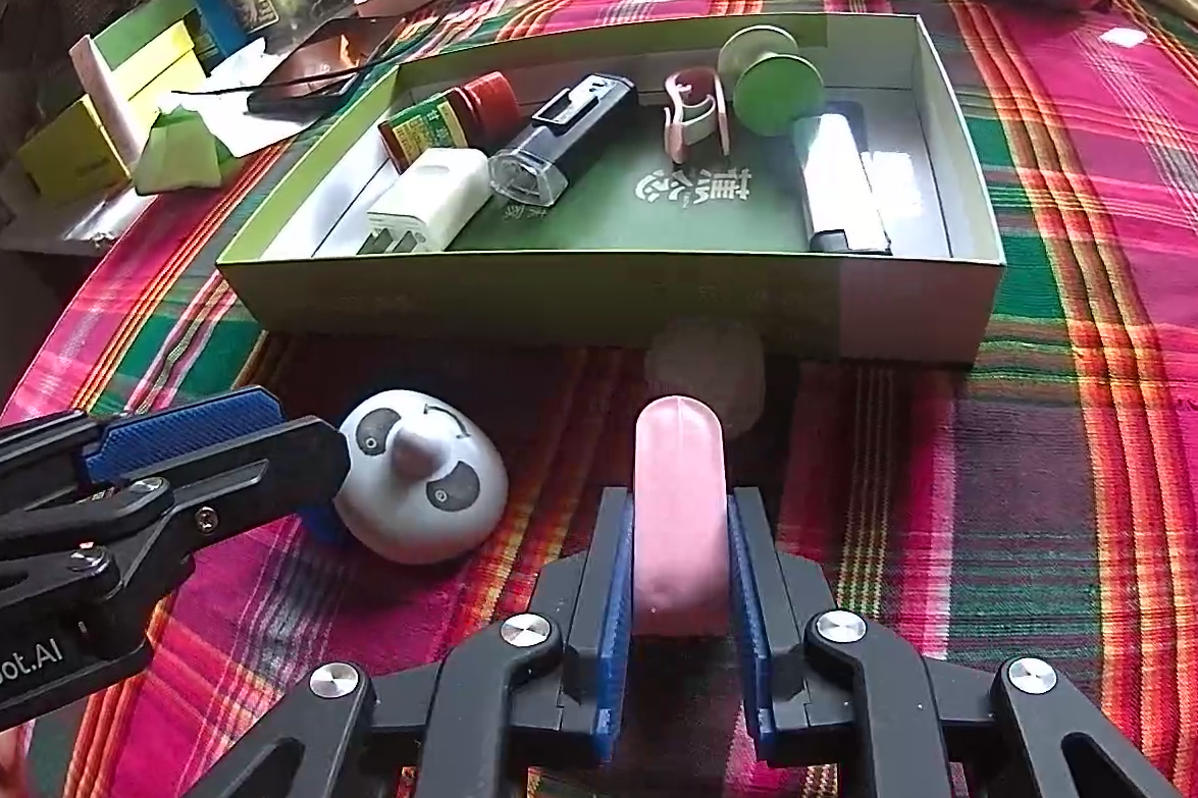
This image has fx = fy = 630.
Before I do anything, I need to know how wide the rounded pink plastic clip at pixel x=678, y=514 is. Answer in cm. 1.7
